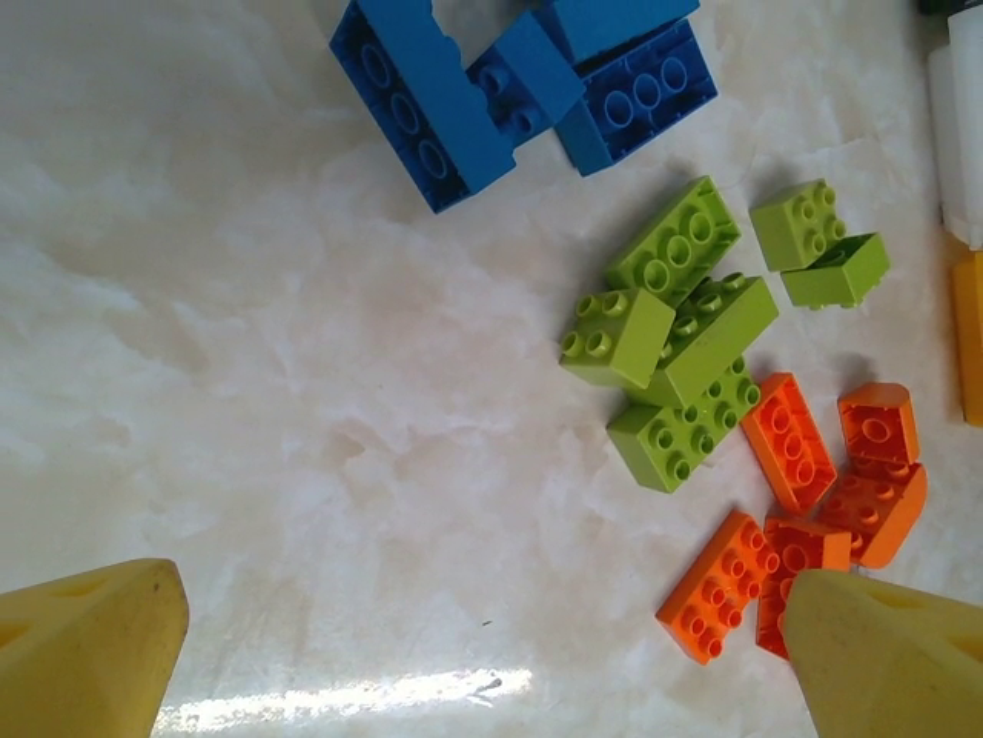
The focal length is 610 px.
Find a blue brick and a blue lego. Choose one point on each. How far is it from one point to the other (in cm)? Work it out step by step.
Blue brick: at (390, 46), depth: about 17.1 cm
Blue lego: at (530, 85), depth: about 19.1 cm
Difference in the image plane: about 4.1 cm
Depth difference = 19.1 - 17.1 = 2.0 cm
Straight-line distance = sqrt(difference in the image plane^2 + depth difference^2) = sqrt(4.1^2 + 2.0^2) = 4.6 cm
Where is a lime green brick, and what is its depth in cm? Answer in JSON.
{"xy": [684, 242], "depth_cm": 24.7}
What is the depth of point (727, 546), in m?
0.269
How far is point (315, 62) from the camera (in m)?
0.192
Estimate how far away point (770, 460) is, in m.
0.278
